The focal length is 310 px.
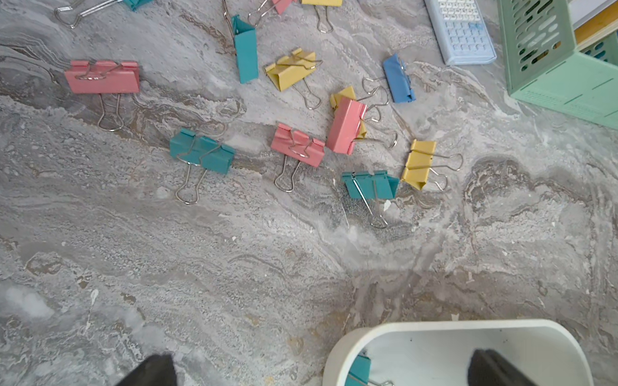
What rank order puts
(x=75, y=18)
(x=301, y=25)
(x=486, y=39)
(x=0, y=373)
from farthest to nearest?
(x=486, y=39)
(x=301, y=25)
(x=75, y=18)
(x=0, y=373)

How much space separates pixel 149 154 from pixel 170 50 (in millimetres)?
100

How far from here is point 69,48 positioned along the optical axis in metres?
0.281

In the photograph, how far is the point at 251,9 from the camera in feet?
1.112

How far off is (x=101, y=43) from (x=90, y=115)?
6.7 centimetres

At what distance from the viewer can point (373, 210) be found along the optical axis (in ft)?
1.056

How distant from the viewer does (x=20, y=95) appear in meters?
0.263

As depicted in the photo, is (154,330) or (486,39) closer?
(154,330)

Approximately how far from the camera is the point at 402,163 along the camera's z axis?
344 millimetres

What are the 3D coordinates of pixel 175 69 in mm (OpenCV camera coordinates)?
(-126, -111, 302)

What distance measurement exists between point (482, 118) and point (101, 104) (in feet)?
1.372

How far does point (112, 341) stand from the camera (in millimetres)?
241

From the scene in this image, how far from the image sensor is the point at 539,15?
0.387 m

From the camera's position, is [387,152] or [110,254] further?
[387,152]

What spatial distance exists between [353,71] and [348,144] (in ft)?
0.302

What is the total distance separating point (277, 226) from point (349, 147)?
105 millimetres

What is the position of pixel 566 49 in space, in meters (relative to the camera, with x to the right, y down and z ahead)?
(0.298, -0.155, 0.345)

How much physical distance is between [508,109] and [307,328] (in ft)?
1.216

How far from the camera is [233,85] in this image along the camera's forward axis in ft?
1.027

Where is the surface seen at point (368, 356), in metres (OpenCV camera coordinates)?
(0.055, 0.139, 0.285)

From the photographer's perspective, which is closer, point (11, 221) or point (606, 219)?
point (11, 221)

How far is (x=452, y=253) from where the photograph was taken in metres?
0.335

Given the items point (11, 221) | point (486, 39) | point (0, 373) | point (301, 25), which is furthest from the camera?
point (486, 39)
